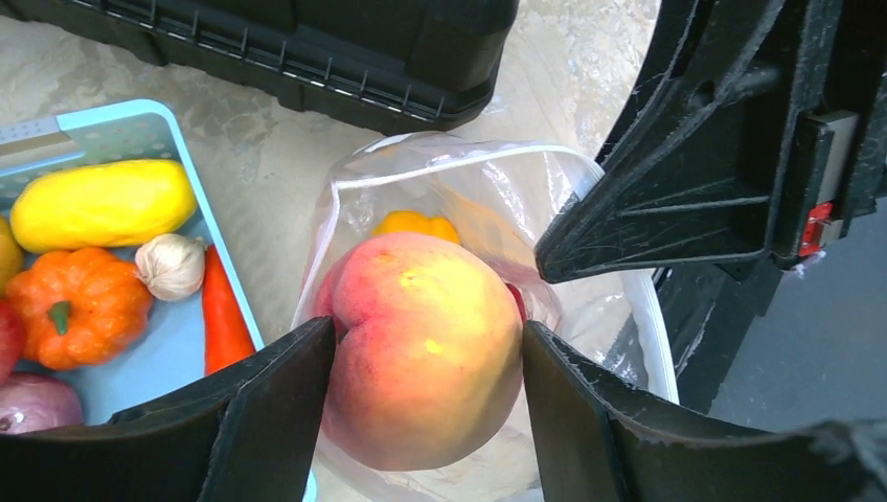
Depth reading at the red chili at column 229, row 342?
Options: 13 in | 19 in
Answer: 13 in
What is the projected distance from the fingertips to the light-blue basket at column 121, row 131 along the approach direction?
Options: 7 in | 12 in
Answer: 7 in
Do I correct left or right to get aligned with the light-blue basket?
Options: left | right
Answer: left
Compute the lateral displacement of the purple onion from the center of the fingertips.
Options: 10 in left | 10 in right
Answer: 10 in left
